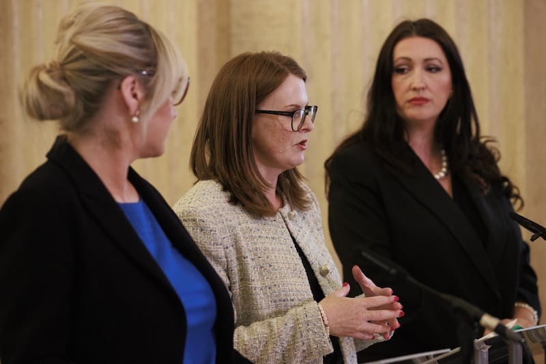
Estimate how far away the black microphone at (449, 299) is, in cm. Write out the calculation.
Opposite edges: (362, 251), (521, 340)
Physical size across the line of sight ~ 28.0 cm
Size in the image = sqrt((521 - 362)**2 + (340 - 251)**2) = 182 px
Focal length ~ 1850 px
Distance from the camera = focal length * physical size / size in the image = 1850 * 28.0 / 182 = 284.6 cm
